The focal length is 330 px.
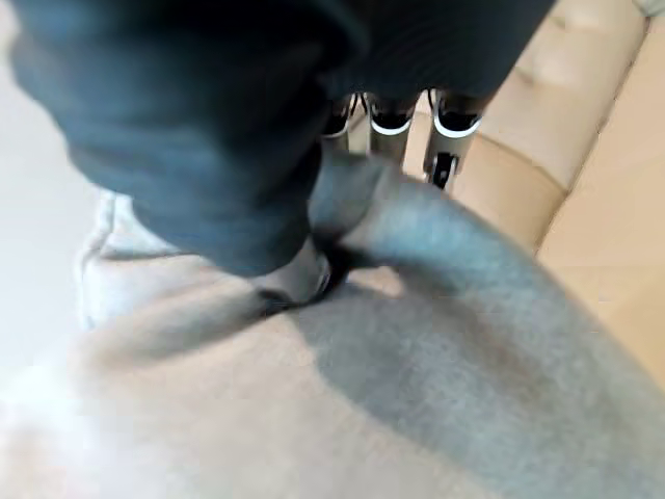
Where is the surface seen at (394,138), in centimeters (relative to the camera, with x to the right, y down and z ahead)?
(2.7, -4.5, 11.7)

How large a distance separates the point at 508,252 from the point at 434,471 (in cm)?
6.1

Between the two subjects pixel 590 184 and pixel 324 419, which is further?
pixel 590 184

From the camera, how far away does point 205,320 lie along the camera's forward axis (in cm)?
9.4

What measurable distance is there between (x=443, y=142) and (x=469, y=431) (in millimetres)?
87

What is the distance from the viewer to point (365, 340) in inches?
3.81

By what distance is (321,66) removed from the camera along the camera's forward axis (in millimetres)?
61

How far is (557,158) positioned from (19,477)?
29.87 inches

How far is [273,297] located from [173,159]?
0.054m

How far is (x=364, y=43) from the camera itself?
0.061 meters

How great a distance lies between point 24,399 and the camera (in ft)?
0.294

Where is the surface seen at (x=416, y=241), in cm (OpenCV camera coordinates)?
(3.0, -0.7, 9.9)

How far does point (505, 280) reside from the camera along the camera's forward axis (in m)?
0.093

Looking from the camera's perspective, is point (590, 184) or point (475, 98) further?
point (590, 184)

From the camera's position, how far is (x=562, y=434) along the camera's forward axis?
0.268 feet

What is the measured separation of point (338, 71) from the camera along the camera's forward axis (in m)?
0.066

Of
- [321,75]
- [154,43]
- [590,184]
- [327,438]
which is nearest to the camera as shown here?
[154,43]

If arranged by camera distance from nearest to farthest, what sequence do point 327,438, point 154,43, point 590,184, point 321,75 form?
point 154,43 < point 321,75 < point 327,438 < point 590,184

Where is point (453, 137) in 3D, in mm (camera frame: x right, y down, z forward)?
(44, -42, 107)

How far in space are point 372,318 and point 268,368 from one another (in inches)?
1.34

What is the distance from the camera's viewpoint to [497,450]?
0.081 metres

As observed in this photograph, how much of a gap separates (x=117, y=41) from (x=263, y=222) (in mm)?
38
